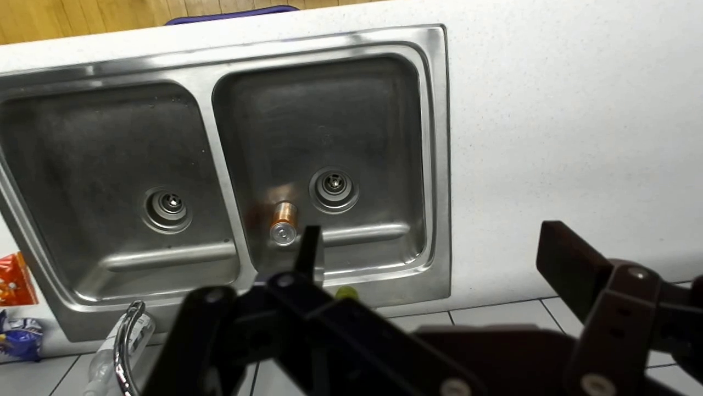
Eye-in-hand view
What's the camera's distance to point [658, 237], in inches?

33 in

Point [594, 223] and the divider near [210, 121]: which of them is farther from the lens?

point [594, 223]

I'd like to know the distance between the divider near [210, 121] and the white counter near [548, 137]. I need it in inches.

24 in

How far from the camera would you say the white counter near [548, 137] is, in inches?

29 in

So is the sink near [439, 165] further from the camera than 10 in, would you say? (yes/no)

yes

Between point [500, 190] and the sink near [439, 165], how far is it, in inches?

5 in

